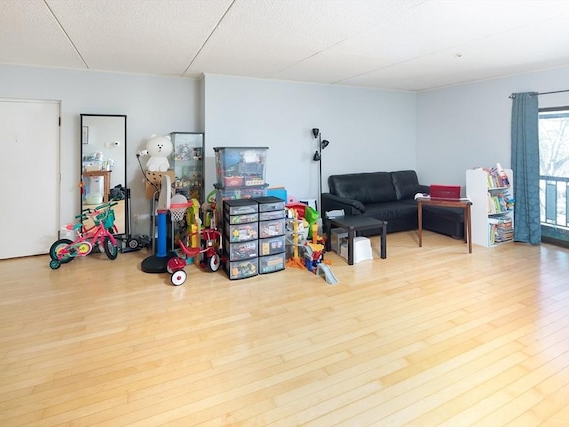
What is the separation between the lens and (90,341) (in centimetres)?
244

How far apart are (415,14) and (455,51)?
134 cm

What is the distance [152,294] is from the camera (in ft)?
10.7

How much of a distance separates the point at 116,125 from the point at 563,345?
16.4 feet

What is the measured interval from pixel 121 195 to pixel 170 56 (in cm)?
183

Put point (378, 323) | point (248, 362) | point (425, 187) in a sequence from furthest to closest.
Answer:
point (425, 187)
point (378, 323)
point (248, 362)

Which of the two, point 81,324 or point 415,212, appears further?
point 415,212

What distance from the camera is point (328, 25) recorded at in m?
2.91

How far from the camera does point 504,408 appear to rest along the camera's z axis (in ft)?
5.83

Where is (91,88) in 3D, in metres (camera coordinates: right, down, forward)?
(-2.46, -1.59, 4.39)

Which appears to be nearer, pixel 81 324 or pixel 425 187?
pixel 81 324

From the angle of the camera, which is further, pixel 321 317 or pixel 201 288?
pixel 201 288

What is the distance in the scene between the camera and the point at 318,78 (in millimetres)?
5040

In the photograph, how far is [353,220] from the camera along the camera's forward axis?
14.3 ft

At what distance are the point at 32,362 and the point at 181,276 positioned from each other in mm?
1429

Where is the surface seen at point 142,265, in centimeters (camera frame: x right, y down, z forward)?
(-160, 59, 389)

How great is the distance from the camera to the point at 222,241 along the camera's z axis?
389 centimetres

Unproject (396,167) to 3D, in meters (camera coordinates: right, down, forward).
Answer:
(2.06, -0.84, 6.36)

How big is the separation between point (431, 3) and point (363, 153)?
11.6 ft

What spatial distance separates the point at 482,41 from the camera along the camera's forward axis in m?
3.40

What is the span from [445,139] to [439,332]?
4.33 m

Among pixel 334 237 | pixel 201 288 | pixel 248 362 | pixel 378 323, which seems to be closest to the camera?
pixel 248 362

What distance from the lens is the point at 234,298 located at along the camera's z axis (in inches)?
125
